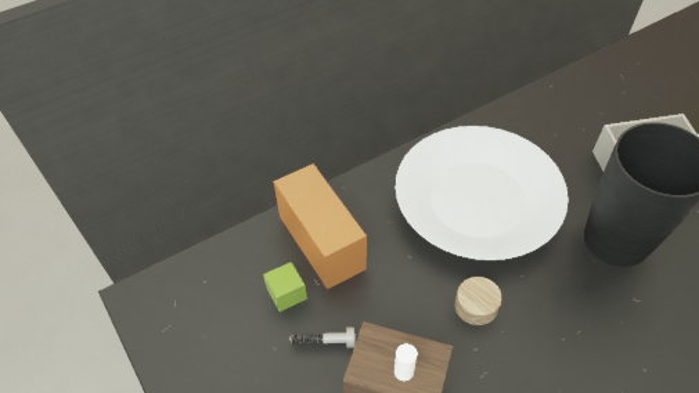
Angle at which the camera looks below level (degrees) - 52°
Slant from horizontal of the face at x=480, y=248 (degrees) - 28°
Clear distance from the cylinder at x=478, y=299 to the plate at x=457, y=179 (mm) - 19 millimetres
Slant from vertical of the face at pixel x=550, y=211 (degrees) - 61°
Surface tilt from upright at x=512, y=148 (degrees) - 61°
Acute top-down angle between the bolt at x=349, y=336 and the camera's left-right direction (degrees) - 2°
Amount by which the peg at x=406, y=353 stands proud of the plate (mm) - 34 millimetres
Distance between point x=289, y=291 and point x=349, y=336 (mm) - 71 millimetres
